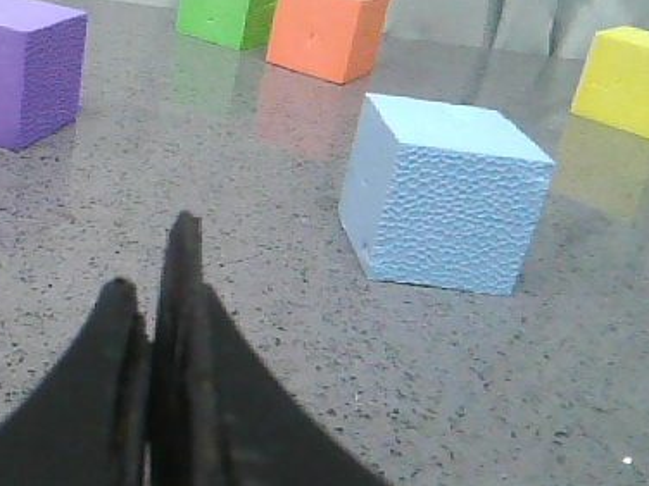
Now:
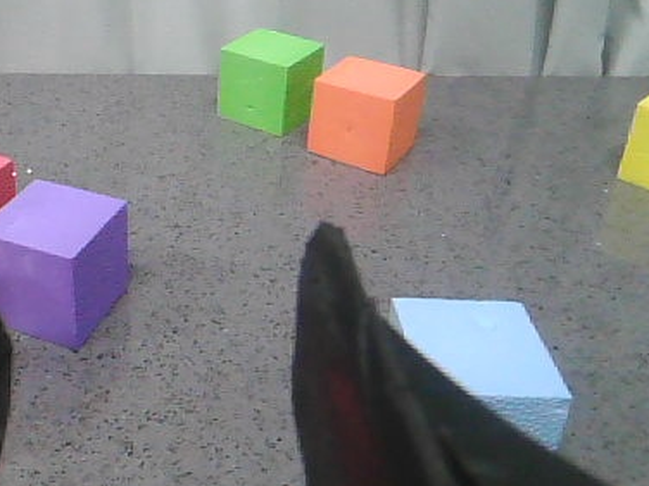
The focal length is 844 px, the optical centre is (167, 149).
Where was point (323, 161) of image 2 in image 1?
[282, 69]
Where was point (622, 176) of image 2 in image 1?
[575, 110]
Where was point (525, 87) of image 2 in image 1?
[478, 51]
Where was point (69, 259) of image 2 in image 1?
[25, 34]
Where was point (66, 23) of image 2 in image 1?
out of view
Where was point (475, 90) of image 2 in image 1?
[429, 49]
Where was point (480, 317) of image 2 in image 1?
[457, 112]
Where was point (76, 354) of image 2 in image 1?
[17, 153]
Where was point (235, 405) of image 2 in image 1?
[187, 205]
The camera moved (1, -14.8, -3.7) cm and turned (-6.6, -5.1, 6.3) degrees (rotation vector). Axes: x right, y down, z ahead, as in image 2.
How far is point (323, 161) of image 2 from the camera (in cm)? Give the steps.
In image 1: (282, 69)
Lens distortion: small
Corrected for the turn = (282, 69) rotated by (6.6, 5.1, -6.3) degrees = (347, -50)
Shift in y = -50 − 161 = -211 px
Pixels from centre = -50 − 149 = -199 px
Depth = (focal length × move down − pixels from centre × move ahead) ÷ shift = (844 × (-14.8) − (-199) × (-3.7)) ÷ (-211) = (-12491.2 − 736.3) ÷ (-211) = -13227.5 ÷ (-211) = 62.7 cm
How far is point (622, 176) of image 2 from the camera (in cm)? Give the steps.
In image 1: (575, 110)
Lens distortion: small
Corrected for the turn = (575, 110) rotated by (6.6, 5.1, -6.3) degrees = (667, -45)
Shift in y = -45 − 176 = -221 px
Pixels from centre = -45 − 149 = -194 px
Depth = (focal length × move down − pixels from centre × move ahead) ÷ shift = (844 × (-14.8) − (-194) × (-3.7)) ÷ (-221) = (-12491.2 − 717.8) ÷ (-221) = -13209 ÷ (-221) = 59.8 cm
